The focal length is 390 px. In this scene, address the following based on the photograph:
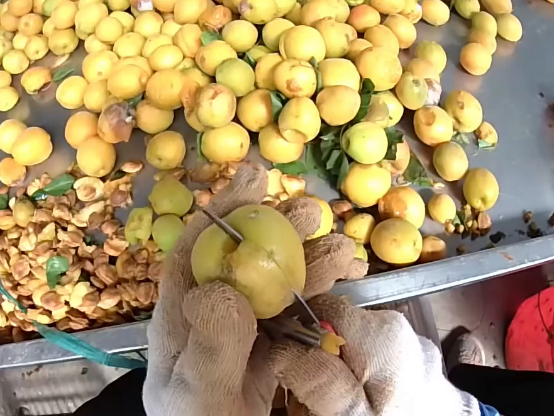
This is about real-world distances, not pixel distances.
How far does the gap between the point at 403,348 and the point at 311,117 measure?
0.27m

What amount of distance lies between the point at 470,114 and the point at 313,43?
20.9 cm

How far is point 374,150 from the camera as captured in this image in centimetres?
38.5

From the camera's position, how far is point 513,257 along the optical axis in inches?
13.97

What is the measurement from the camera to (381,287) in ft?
1.14

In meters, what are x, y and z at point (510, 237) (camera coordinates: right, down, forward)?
(0.289, 0.021, 0.414)

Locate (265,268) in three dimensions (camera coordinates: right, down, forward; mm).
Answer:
(-5, 24, 152)

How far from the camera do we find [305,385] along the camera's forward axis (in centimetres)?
17.0

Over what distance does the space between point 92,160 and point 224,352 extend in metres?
0.38

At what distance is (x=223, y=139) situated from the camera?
0.43m

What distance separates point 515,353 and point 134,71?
0.86 meters

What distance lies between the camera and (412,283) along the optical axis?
0.35 m

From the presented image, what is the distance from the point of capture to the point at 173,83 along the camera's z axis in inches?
16.59

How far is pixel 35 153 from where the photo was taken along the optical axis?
18.40 inches

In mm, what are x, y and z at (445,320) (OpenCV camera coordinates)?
(390, 231, 794)

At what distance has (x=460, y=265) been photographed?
35.1 cm
